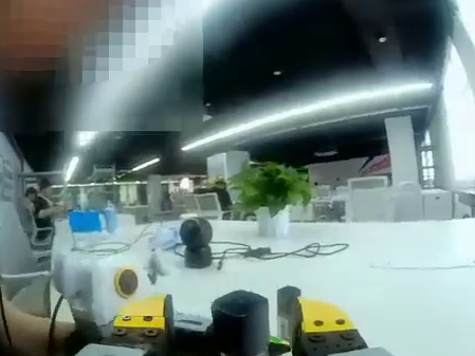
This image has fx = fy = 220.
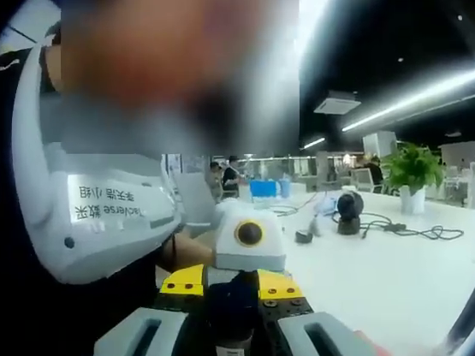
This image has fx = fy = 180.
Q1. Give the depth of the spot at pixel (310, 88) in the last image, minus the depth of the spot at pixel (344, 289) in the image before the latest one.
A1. 2.77 meters

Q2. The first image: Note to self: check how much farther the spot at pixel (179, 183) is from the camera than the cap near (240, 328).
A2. 5.18 meters

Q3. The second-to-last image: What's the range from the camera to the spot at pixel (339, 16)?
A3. 1.77 meters

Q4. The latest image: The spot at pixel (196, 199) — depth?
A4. 1.43 meters

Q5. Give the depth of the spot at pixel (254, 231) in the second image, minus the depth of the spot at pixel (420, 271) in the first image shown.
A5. -0.15 meters

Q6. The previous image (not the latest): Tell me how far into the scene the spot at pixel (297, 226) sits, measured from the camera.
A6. 1.06 meters

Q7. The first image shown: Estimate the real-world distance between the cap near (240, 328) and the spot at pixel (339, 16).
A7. 2.72 meters

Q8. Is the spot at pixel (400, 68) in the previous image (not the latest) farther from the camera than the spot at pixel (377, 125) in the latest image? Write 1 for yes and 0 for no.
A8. 0

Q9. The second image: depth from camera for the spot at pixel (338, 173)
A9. 4.54 meters

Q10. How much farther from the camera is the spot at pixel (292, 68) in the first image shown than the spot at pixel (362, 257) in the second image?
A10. 2.53 meters

